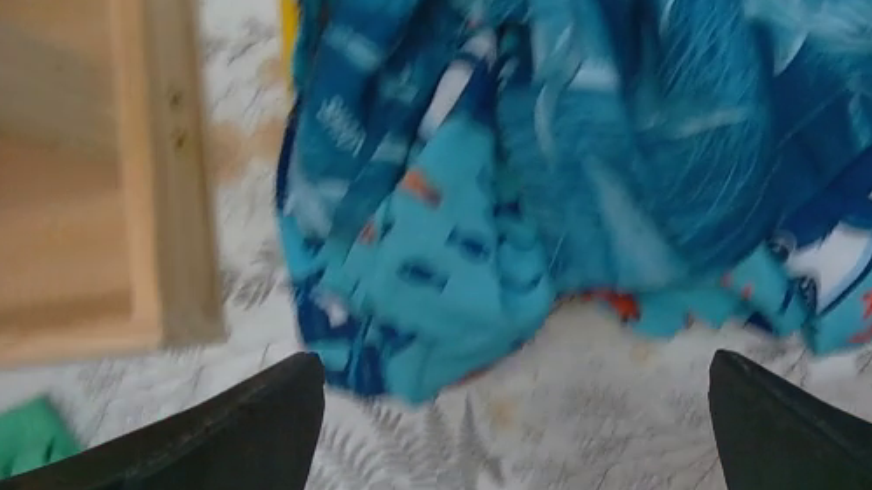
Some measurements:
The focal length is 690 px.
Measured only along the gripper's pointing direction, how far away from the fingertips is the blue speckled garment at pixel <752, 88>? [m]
0.098 metres.
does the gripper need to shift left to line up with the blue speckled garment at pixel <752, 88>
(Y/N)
N.
